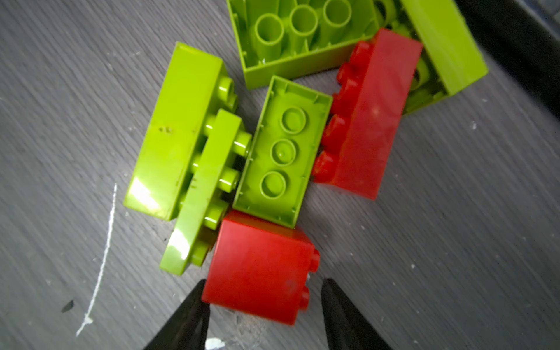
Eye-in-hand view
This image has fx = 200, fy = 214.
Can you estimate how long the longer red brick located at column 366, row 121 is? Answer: about 6.3 cm
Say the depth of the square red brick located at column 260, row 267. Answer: about 7.9 cm
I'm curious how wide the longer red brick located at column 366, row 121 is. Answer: about 2.9 cm
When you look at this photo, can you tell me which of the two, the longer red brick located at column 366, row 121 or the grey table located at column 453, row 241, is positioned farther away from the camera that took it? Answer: the grey table
